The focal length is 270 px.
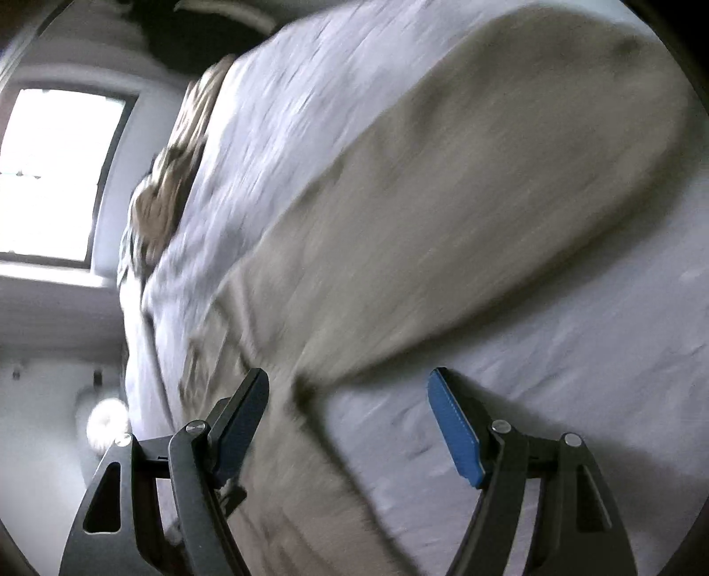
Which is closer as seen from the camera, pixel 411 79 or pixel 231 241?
pixel 411 79

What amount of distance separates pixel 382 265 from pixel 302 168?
0.110 metres

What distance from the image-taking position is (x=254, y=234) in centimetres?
24.3

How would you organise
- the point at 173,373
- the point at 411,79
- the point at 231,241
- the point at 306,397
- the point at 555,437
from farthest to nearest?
1. the point at 173,373
2. the point at 231,241
3. the point at 306,397
4. the point at 411,79
5. the point at 555,437

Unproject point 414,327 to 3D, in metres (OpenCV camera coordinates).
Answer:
(0.031, 0.013, 0.128)

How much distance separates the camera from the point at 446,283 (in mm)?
117

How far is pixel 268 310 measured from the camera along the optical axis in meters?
0.231

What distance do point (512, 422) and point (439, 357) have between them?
4.7cm

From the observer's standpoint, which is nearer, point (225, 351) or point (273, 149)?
point (273, 149)

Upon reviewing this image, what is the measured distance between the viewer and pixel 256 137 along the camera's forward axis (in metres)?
0.246

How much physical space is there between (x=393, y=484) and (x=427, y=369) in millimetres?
75

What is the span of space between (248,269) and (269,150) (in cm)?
11.8

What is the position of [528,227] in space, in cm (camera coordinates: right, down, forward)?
(7.1, -2.9, 8.9)

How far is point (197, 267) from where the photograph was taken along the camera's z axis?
325 millimetres

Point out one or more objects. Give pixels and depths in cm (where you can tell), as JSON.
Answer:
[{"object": "crumpled beige cable-knit garment", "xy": [173, 177]}, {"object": "bedspread", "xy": [576, 355], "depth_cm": 7.6}, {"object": "white round cushion", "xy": [107, 421]}, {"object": "bright window", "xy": [53, 173]}]

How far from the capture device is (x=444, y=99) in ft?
0.362

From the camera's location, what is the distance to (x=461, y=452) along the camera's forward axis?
7.3cm

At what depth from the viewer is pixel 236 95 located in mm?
296
